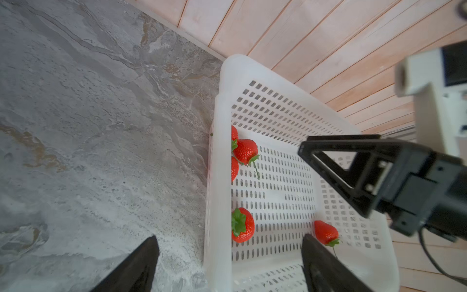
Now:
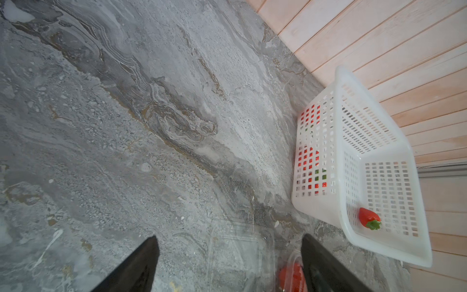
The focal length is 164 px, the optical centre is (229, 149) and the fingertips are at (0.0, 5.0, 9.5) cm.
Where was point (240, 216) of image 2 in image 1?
out of view
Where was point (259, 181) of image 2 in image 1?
[158, 273]
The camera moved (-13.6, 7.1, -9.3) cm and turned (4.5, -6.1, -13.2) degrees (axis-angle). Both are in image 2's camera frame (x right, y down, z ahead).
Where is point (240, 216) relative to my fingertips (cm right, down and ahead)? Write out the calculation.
In image 1: out of view, so can't triangulate
Depth ≈ 23.7 cm
Right of the camera ≈ 1.6 cm
Down from the camera ≈ 9.1 cm
From the fingertips = (right, down, depth) - fingertips = (1.6, 9.1, 23.7) - (0.0, 5.0, 9.5) = (1.6, 4.1, 14.2) cm
Is that point where the fingertips would close? no
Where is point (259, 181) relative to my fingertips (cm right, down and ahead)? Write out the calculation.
In image 1: (158, 273)
Lens distortion: small
Corrected for the turn = (158, 273) rotated by (-4.5, 6.1, 13.2) degrees = (147, 269)
Shift in x = 147 - 259 = -112 px
Pixels from centre = 147 - 229 = -82 px
Depth = (focal length × move right - pixels from centre × move ahead) / shift = (164 × (-13.6) - (-82) × (-9.3)) / (-112) = (-2230.4 - 762.6) / (-112) = -2993 / (-112) = 26.7 cm
Right of the camera ≈ 4.9 cm
Down from the camera ≈ 4.9 cm
From the fingertips = (right, down, depth) - fingertips = (4.9, 4.9, 26.7) - (0.0, 5.0, 9.5) = (4.9, -0.1, 17.2) cm
Is that point where the fingertips would close? no
